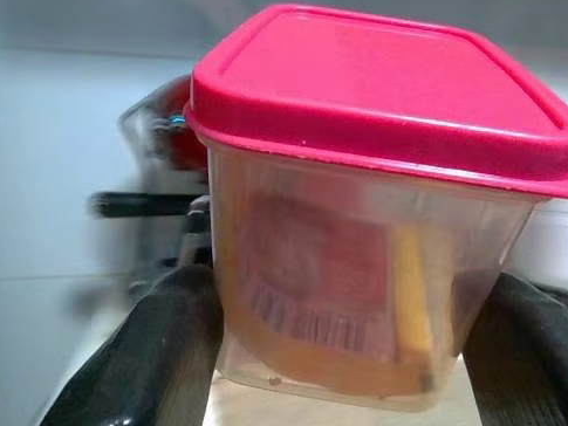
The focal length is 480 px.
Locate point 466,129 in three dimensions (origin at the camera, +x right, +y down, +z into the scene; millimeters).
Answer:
(25, -11, 64)

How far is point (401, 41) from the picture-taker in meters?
0.115

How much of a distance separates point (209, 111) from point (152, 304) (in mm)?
32

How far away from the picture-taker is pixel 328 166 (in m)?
0.068

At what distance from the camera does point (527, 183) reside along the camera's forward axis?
66 millimetres

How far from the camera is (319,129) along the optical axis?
67 millimetres

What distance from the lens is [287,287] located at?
0.090m

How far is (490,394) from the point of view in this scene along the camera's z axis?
0.083 meters

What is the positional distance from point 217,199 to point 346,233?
23 mm

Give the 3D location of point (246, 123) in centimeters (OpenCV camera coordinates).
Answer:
(-0.5, -1.3, 6.8)

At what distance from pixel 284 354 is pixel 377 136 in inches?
2.12

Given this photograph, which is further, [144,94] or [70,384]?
[144,94]

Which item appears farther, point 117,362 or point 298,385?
point 298,385

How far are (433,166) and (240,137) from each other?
2.8 centimetres

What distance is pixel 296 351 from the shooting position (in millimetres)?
98

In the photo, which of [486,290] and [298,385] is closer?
[486,290]

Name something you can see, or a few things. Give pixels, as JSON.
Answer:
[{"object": "clear tub", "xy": [357, 309]}]

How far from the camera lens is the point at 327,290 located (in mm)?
88
